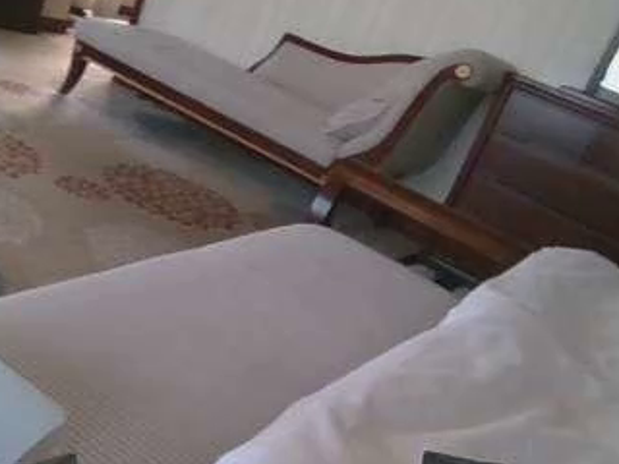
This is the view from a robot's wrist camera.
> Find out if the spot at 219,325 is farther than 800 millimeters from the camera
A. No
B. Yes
B
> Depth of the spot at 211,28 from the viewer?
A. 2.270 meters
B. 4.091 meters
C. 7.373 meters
B
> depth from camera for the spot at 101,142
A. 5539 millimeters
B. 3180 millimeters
B
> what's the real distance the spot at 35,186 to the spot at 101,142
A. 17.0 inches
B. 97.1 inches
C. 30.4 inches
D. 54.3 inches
C
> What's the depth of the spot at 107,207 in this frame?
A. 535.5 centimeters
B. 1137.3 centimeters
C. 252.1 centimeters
C
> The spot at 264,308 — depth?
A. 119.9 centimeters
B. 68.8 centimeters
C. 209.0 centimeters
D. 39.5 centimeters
A
